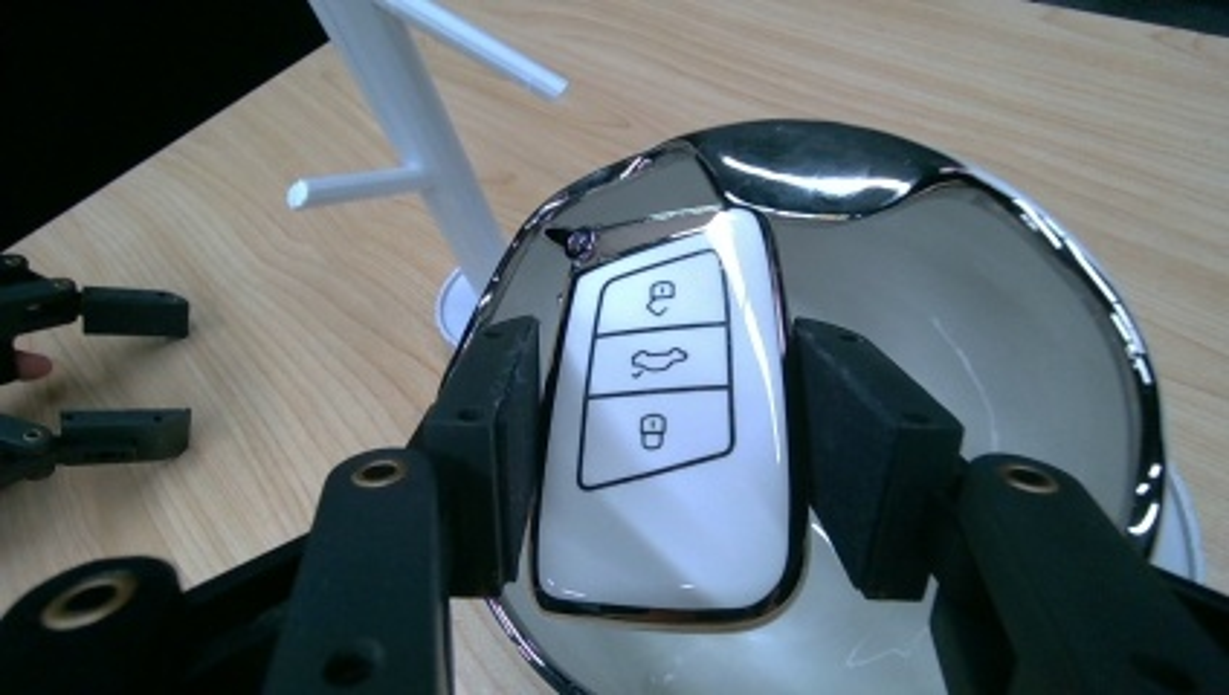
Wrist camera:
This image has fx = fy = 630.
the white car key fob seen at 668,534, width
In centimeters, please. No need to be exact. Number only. 4
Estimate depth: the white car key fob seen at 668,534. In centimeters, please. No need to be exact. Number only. 9
